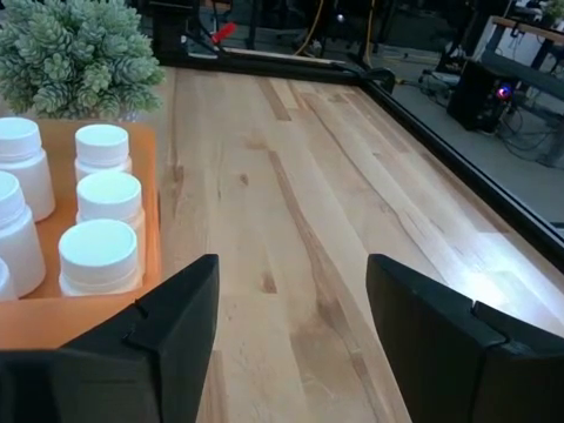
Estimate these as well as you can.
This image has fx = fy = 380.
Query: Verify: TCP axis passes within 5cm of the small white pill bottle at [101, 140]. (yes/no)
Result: no
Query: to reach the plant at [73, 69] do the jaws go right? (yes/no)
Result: no
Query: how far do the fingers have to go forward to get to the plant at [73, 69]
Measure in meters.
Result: roughly 0.238m
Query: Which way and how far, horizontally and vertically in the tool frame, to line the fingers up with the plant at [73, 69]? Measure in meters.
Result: 0.169m left and 0.054m up
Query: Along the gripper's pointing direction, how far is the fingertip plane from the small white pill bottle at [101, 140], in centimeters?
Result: roughly 14.0cm
